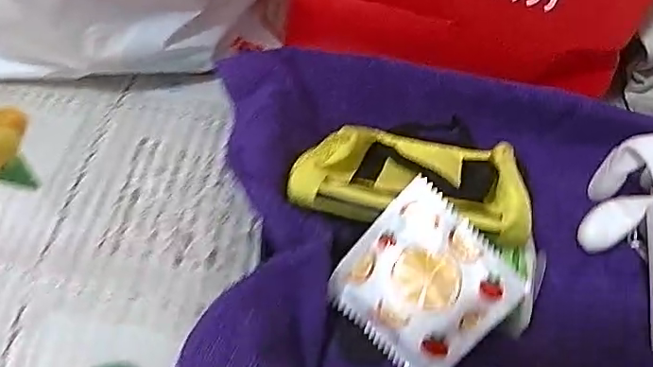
Question: If this photo were flipped upside down, would the fruit-print packet at (x=429, y=288) appear above the yellow pouch?
Answer: Yes.

Question: If you had to point to where the fruit-print packet at (x=429, y=288) is, would you point right or left of centre?
Answer: Right.

